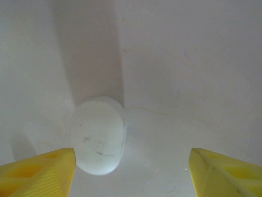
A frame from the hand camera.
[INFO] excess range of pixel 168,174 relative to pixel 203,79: 0.02 metres
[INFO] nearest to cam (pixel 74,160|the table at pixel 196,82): pixel 74,160
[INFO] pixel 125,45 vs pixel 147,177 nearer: pixel 125,45
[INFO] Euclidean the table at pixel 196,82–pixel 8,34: 0.16 metres
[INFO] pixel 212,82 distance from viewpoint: 0.12 metres
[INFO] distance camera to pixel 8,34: 0.13 metres
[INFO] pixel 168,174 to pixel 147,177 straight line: 0.02 metres
